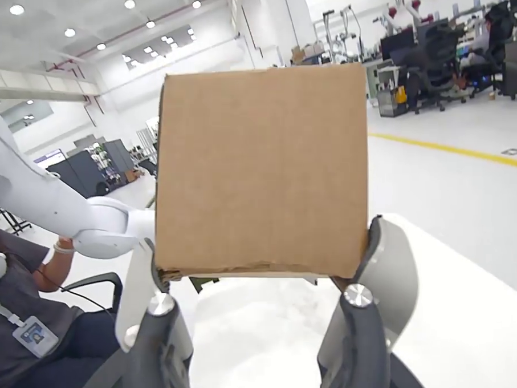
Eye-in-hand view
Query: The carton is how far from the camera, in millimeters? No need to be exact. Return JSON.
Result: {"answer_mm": 102}
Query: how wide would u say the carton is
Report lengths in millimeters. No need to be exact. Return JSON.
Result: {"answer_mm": 79}
